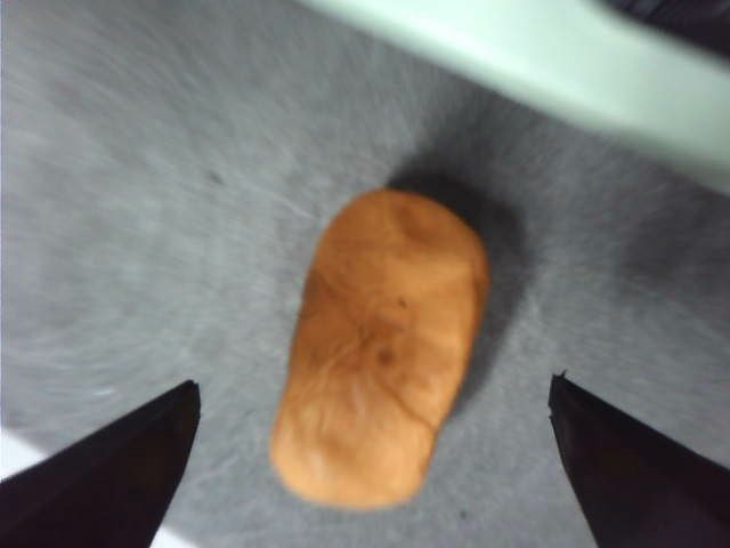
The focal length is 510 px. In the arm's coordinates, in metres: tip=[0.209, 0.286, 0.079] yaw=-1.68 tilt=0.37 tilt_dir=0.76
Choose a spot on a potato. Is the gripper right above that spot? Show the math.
Potato: at (380, 346)
Going straight down, the gripper lands at: (384, 387)
Gap right in the image ≈ -0.001 m
Gap up in the image ≈ 0.011 m
Image right, in the arm's axes = (cos(yaw), sin(yaw)) = (cos(-1.68), sin(-1.68)) = (-0.109, -0.994)
Image up, in the arm's axes = (-sin(yaw), cos(yaw)) = (0.994, -0.109)
Move = gap right × image right + gap up × image up = -0.001 × (-0.109, -0.994) + 0.011 × (0.994, -0.109) = (0.011, 0.000) m
New position = tip + move = (0.209, 0.286) + (0.011, 0.000) = (0.220, 0.286) m
Distance to move = √(0.011² + 0.000²) = 0.011 m
Lined up (within 0.02 m)? 0.011 < 0.02, so yes
